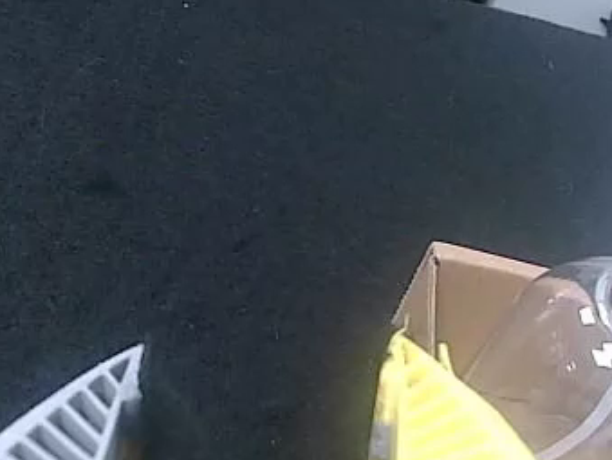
farther one between the surface at 306,222 and the surface at 591,110:
the surface at 591,110
closer to camera (the surface at 73,350 vs the surface at 298,64):
the surface at 73,350
estimated depth of the surface at 257,208:
281 millimeters
measured distance the surface at 591,110 to the surface at 257,208:
175 millimeters
the surface at 334,262 depth from viewpoint:
275 millimeters
the surface at 306,222 to the surface at 298,64 dist:
88 millimeters
